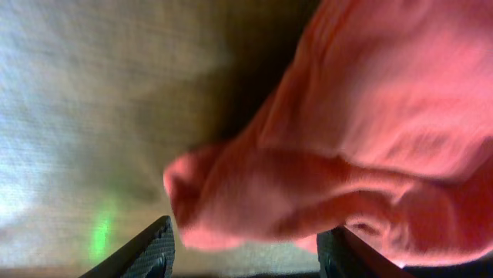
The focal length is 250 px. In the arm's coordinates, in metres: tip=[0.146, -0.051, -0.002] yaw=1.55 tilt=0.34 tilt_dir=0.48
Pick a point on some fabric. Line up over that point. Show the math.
Fabric: at (360, 153)
Going straight down, the gripper lands at: (244, 228)
Offset right in the image ≈ 0.038 m
Offset up in the image ≈ 0.032 m
Image right, in the arm's axes = (cos(yaw), sin(yaw)) = (cos(1.55), sin(1.55)) = (0.021, 1.000)
Image up, in the arm's axes = (-sin(yaw), cos(yaw)) = (-1.000, 0.021)
Move = offset right × image right + offset up × image up = 0.038 × (0.021, 1.000) + 0.032 × (-1.000, 0.021) = (-0.031, 0.039) m
Target = tip + move = (0.146, -0.051) + (-0.031, 0.039) = (0.115, -0.012) m
Distance to move = √((-0.031)² + 0.039²) = 0.050 m
Lined up before moving (within 0.02 m)? 0.050 ≥ 0.02, so no
